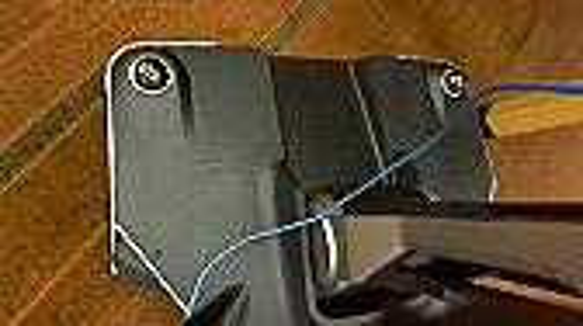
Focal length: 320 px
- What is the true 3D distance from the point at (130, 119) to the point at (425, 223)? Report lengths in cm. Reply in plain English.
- I get 37.2 cm.
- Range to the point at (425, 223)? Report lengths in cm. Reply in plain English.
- Estimated at 28.5 cm.
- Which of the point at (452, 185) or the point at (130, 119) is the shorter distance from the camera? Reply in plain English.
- The point at (130, 119), it seems.
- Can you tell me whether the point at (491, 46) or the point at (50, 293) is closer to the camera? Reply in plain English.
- That's the point at (50, 293).
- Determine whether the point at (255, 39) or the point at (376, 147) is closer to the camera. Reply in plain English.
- The point at (376, 147) sits closer.
